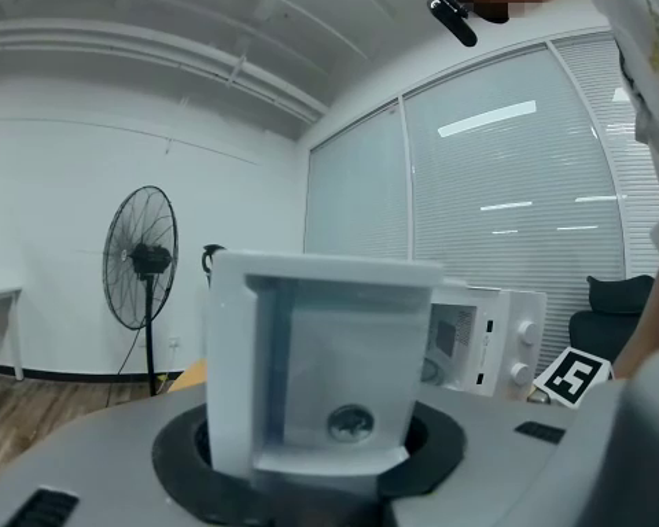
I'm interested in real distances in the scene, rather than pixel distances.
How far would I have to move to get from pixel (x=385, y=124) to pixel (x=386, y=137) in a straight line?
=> About 13.8 cm.
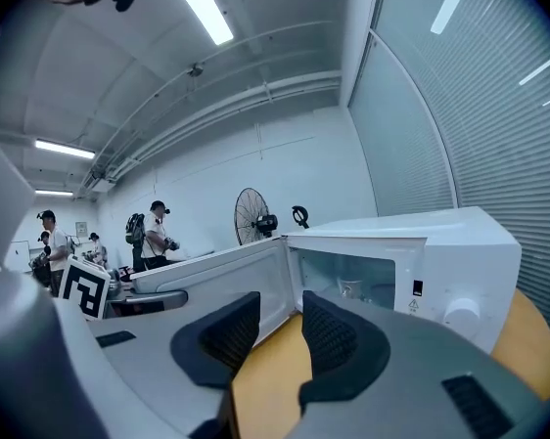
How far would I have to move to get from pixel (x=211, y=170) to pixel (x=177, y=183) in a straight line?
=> About 82.1 cm.
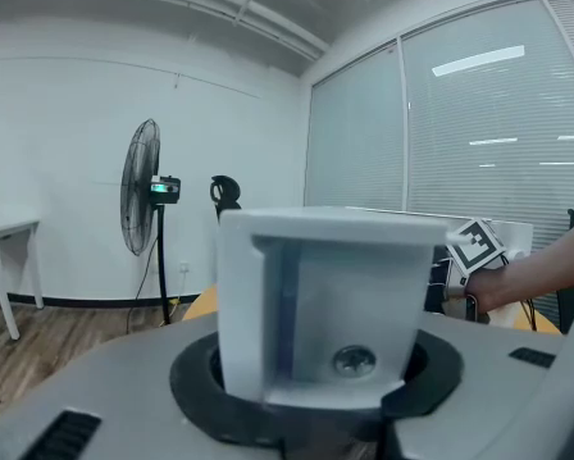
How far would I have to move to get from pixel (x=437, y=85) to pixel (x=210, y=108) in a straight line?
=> About 186.3 cm.
